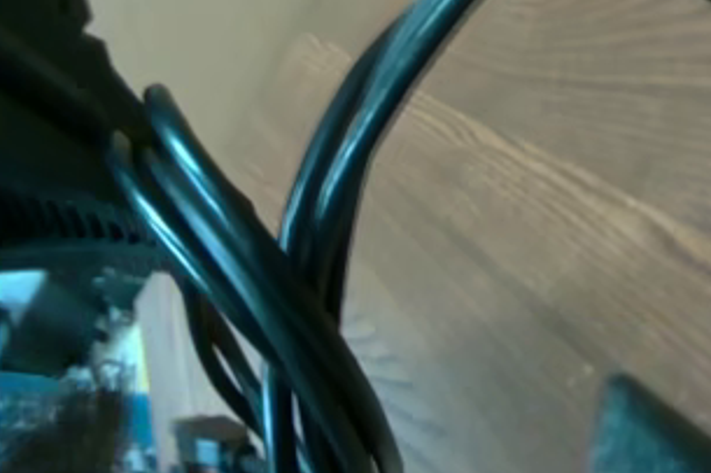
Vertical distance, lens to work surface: 29.1 centimetres
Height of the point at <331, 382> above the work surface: 22.9 centimetres
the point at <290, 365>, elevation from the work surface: 23.5 centimetres
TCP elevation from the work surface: 23.4 centimetres
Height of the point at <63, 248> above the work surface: 25.9 centimetres
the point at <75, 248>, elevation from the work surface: 25.7 centimetres
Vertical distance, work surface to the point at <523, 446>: 0.0 centimetres
